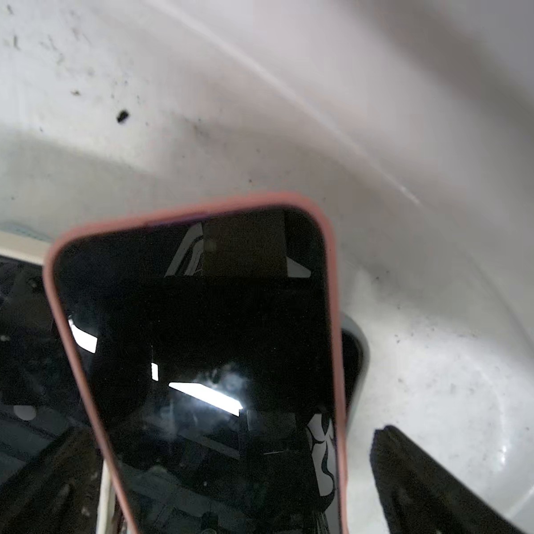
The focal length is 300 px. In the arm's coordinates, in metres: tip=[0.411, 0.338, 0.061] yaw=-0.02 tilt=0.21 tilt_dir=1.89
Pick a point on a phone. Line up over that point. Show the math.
Phone: at (215, 377)
Where the gripper would land: (244, 433)
Offset right in the image ~ -0.009 m
Offset up in the image ~ 0.018 m
Image right, in the arm's axes = (cos(yaw), sin(yaw)) = (cos(-0.02), sin(-0.02)) = (1.000, -0.020)
Image up, in the arm's axes = (-sin(yaw), cos(yaw)) = (0.020, 1.000)
Move = offset right * image right + offset up * image up = -0.009 * (1.000, -0.020) + 0.018 * (0.020, 1.000) = (-0.009, 0.018) m
Target = tip + move = (0.411, 0.338) + (-0.009, 0.018) = (0.402, 0.356) m
Distance to move = sqrt((-0.009)**2 + 0.018**2) = 0.02012 m
Lined up before the move (within 0.02 m)? 0.02012 >= 0.02, so no
